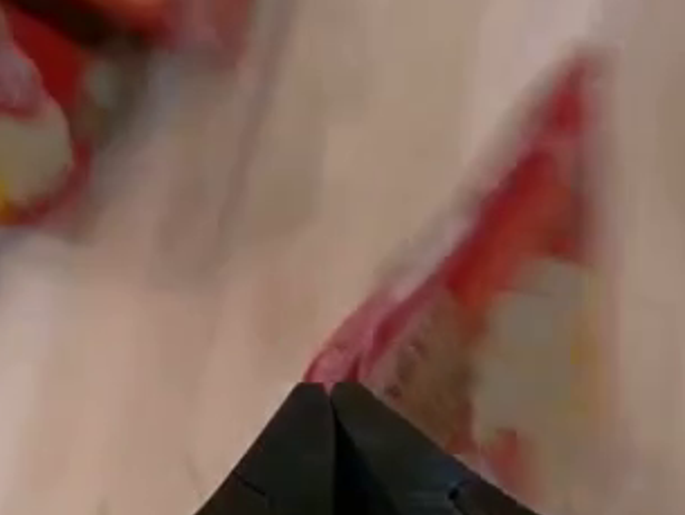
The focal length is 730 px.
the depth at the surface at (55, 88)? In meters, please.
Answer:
Approximately 0.336 meters.
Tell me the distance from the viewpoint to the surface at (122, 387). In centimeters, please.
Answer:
Approximately 33.5 centimeters.
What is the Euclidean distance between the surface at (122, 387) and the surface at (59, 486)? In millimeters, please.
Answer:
Approximately 56 millimeters.
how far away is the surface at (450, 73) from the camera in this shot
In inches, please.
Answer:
Approximately 13.0 inches.
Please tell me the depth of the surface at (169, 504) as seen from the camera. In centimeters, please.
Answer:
Approximately 30.9 centimeters.
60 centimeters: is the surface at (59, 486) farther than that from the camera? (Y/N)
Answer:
N.
